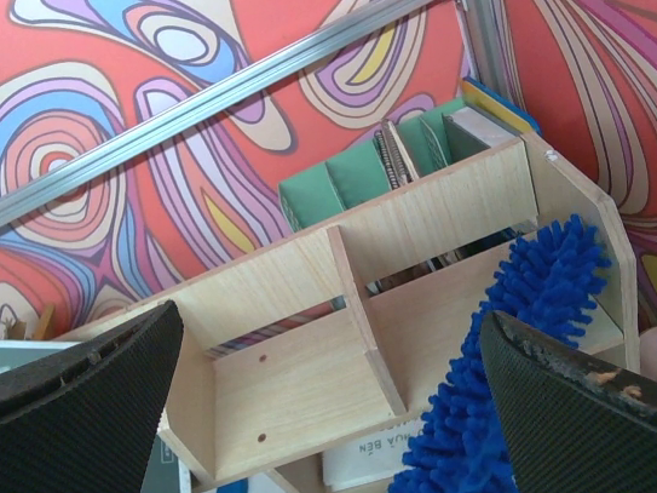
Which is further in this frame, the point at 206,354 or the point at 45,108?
the point at 45,108

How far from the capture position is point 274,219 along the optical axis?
2.660 feet

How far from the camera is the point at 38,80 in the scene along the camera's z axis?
0.636 metres

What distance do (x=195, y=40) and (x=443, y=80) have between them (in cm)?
35.3

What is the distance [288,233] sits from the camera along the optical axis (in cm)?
83.0

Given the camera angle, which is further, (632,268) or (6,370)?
(6,370)

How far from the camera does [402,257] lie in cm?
46.6

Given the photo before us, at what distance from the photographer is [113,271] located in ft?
2.646

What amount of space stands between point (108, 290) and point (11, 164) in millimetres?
248

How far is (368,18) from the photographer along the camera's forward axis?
62.1 centimetres

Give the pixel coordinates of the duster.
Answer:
(493,413)

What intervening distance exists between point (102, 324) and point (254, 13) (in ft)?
1.409

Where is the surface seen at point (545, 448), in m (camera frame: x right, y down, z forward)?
(0.048, 0.044, 0.102)

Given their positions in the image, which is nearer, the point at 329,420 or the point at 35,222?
the point at 329,420

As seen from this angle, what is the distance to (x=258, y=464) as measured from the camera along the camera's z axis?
414 millimetres

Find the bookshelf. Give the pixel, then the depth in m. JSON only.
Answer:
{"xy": [299, 378], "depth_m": 0.466}

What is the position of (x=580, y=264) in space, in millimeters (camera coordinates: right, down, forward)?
(175, 13, 328)

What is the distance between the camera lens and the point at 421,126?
72.5cm

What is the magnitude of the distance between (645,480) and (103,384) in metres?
0.101
